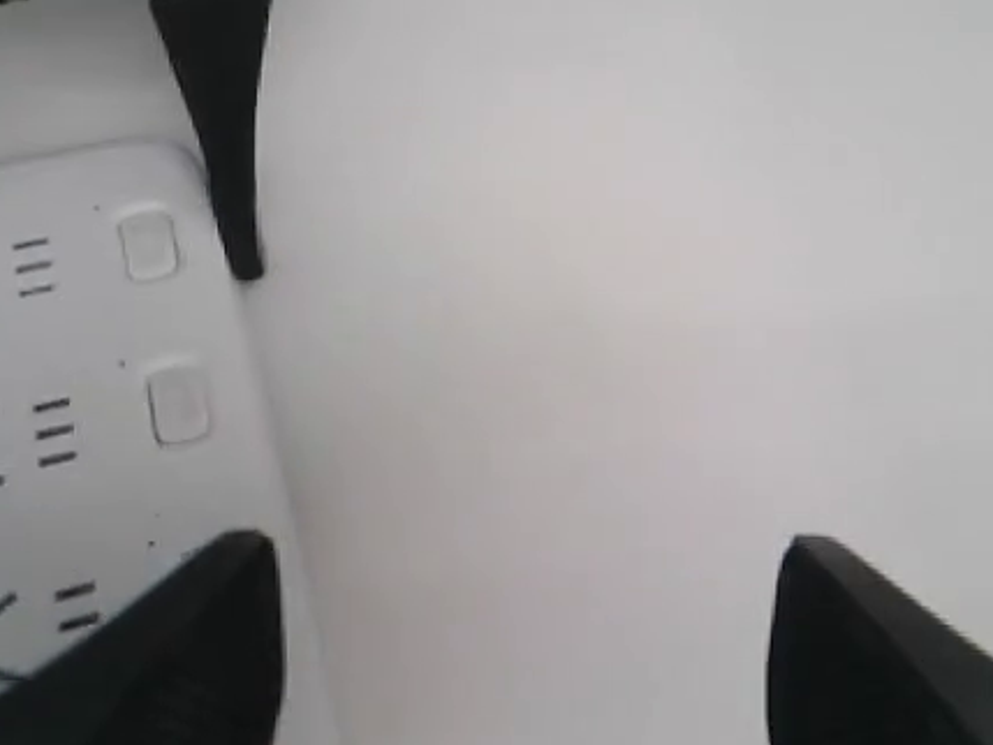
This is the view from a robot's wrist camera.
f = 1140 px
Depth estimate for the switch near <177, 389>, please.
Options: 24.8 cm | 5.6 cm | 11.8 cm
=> 24.8 cm
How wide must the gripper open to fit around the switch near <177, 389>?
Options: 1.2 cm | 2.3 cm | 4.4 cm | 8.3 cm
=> 1.2 cm
